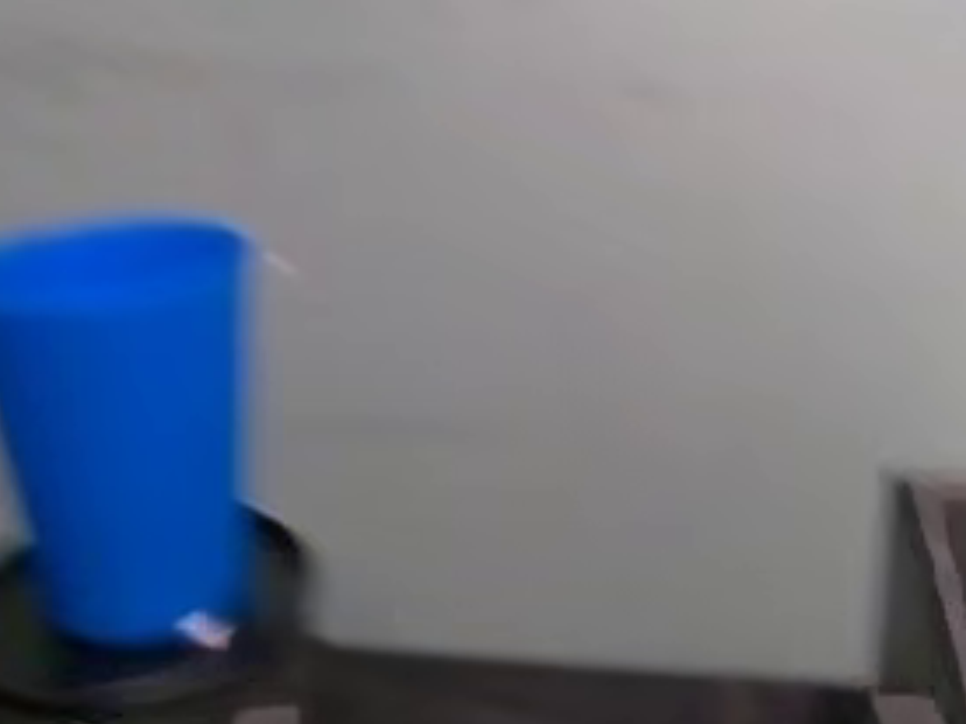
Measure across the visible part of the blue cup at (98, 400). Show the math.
Actual size ~ 9.4 cm
Edges: (98, 225), (98, 641)
Size in pixels = 641 - 225 = 416 px
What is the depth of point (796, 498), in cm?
70.4
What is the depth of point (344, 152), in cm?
69.1
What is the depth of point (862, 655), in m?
0.726
